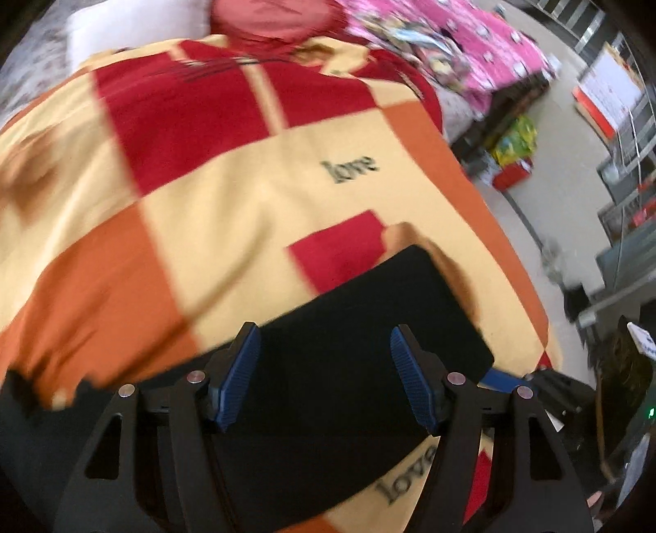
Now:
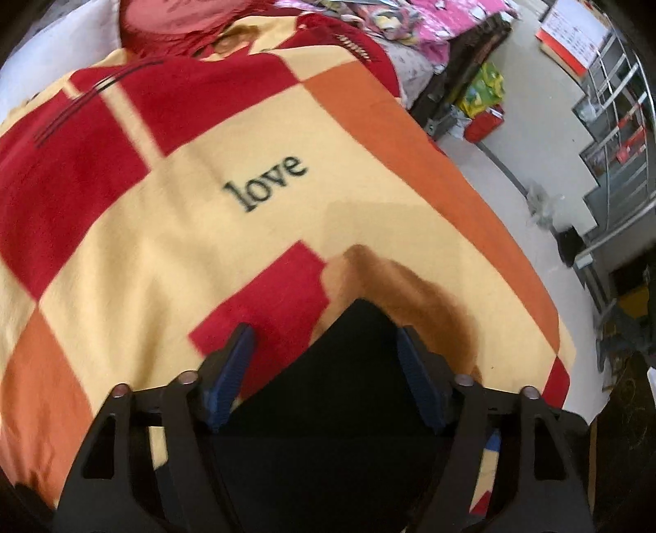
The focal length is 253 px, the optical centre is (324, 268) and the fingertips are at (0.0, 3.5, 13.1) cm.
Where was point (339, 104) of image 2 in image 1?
[404, 130]
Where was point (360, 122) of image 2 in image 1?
[417, 146]
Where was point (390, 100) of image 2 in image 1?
[438, 136]
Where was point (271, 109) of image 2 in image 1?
[359, 120]
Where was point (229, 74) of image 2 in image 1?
[334, 86]
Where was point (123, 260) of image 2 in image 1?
[239, 187]
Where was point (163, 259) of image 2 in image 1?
[273, 195]
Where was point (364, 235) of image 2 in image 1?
[412, 218]
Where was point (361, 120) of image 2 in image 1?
[417, 145]
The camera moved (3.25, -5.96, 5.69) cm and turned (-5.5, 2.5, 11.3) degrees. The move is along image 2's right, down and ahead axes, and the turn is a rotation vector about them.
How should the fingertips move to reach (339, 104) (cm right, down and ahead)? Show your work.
Same point in image 1: (404, 130)
Lens distortion: too large to triangulate
Depth ≈ 17.9 cm
Right of the camera ≈ 1.3 cm
Down from the camera ≈ -13.7 cm
From the fingertips = (right, down, depth) − fingertips = (1.3, -13.7, 17.9) − (0.0, 3.5, 13.1) = (1.3, -17.2, 4.8) cm
Between the fingers? no
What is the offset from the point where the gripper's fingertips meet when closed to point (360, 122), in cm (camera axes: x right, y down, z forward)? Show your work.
Same point in image 1: (417, 146)
Lens distortion: too large to triangulate
Depth ≈ 18.3 cm
Right of the camera ≈ 3.0 cm
Down from the camera ≈ -12.1 cm
From the fingertips = (right, down, depth) − fingertips = (3.0, -12.1, 18.3) − (0.0, 3.5, 13.1) = (3.0, -15.6, 5.2) cm
Between the fingers? no
